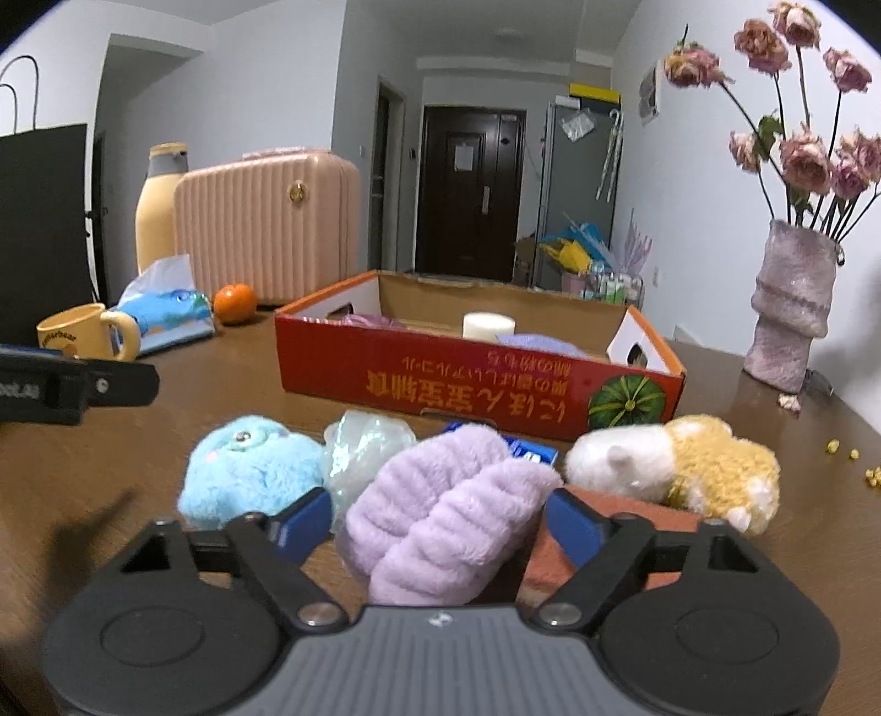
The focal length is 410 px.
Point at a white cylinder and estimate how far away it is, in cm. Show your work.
Location: (478, 326)
Edge pixels: (463, 324), (514, 330)
Size in the image = sqrt((514 - 463)**2 + (330 - 324)**2) = 51 px
True size ~ 5.9 cm
Depth = focal length * true size / size in the image = 410 * 5.9 / 51 = 47.4 cm
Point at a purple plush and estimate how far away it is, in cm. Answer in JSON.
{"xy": [451, 505], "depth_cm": 12.4}
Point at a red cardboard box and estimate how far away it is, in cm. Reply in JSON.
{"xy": [423, 369], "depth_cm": 30.3}
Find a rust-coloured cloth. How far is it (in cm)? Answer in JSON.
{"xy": [549, 568], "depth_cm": 14.4}
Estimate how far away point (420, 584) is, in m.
0.12
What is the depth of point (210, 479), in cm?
18.3
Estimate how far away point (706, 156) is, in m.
1.06
